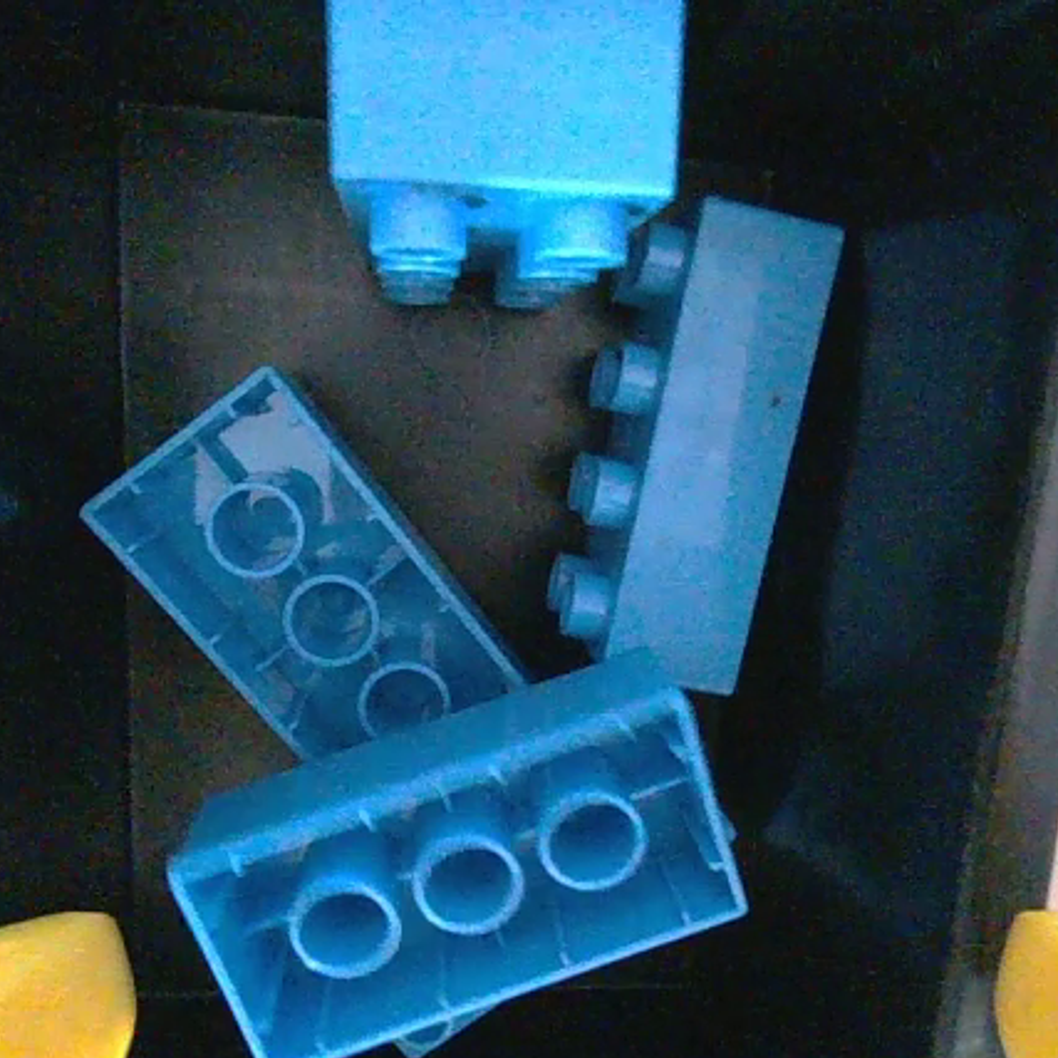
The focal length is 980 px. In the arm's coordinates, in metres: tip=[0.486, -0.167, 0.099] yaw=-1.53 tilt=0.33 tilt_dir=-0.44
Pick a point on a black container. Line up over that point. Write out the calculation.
Black container: pixel (945, 372)
Going straight down, the gripper lands at: (532, 866)
Gap right in the image ≈ 0.043 m
Gap up in the image ≈ 0.056 m
Image right, in the arm's axes = (cos(yaw), sin(yaw)) = (cos(-1.53), sin(-1.53)) = (0.041, -0.999)
Image up, in the arm's axes = (-sin(yaw), cos(yaw)) = (0.999, 0.041)
Move = gap right × image right + gap up × image up = 0.043 × (0.041, -0.999) + 0.056 × (0.999, 0.041) = (0.058, -0.041) m
Goal = tip + move = (0.486, -0.167) + (0.058, -0.041) = (0.544, -0.208) m
Distance to move = √(0.058² + (-0.041)²) = 0.071 m
Already lined up (within 0.02 m)? 0.071 ≥ 0.02, so no
